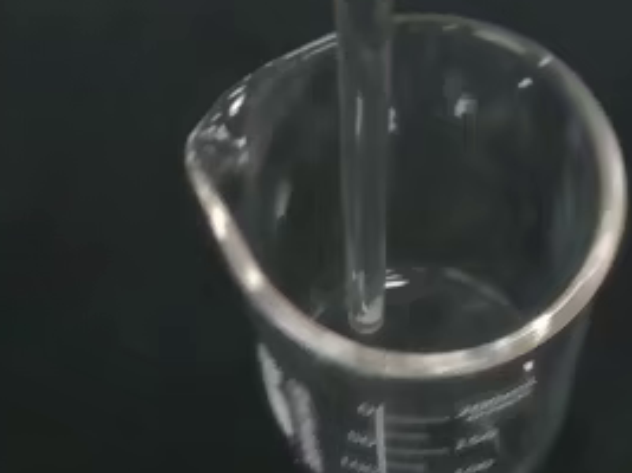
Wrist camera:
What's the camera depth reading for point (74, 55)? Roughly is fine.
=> around 0.38 m
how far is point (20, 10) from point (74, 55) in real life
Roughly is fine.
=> around 0.02 m
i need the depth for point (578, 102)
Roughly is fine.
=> around 0.25 m
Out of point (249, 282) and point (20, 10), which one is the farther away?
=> point (20, 10)
